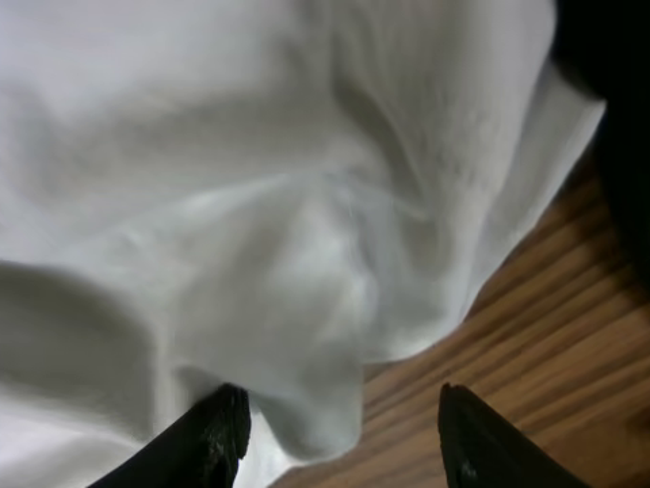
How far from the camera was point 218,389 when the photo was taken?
0.088m

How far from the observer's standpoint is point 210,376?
0.332ft

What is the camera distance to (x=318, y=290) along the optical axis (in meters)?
0.091

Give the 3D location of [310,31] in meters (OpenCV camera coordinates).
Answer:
(-0.002, -0.031, 0.064)

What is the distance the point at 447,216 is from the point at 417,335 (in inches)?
1.22

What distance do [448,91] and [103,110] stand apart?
0.172 ft

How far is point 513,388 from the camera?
118mm

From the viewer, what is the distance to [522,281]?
0.093 meters

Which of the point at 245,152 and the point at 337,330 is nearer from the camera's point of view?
the point at 245,152

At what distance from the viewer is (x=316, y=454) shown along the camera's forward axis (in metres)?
0.118

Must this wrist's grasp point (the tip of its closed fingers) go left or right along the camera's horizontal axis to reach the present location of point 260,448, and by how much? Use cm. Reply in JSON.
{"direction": "left", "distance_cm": 2.1}

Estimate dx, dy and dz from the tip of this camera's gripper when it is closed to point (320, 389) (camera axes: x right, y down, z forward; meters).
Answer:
(-0.005, 0.000, 0.010)

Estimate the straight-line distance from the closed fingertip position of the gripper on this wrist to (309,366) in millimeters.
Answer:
12

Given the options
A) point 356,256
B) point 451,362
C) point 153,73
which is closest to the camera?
point 153,73

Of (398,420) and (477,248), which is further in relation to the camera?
(398,420)

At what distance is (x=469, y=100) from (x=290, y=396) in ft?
0.248

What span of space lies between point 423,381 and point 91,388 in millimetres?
79

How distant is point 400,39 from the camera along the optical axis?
63 mm

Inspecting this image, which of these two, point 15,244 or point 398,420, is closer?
point 15,244

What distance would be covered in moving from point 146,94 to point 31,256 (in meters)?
0.040

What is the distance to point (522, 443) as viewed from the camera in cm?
6.5

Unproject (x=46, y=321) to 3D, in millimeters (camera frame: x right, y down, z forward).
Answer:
(-57, 16, 91)

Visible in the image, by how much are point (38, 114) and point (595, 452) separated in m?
0.184

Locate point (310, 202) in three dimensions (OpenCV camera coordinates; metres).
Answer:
(-0.002, -0.008, 0.080)

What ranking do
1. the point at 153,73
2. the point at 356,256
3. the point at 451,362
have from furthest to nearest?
the point at 451,362 → the point at 356,256 → the point at 153,73

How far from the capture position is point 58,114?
67 mm

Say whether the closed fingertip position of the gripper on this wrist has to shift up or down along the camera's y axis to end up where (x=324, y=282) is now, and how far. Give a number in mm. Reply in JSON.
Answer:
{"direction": "up", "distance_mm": 27}
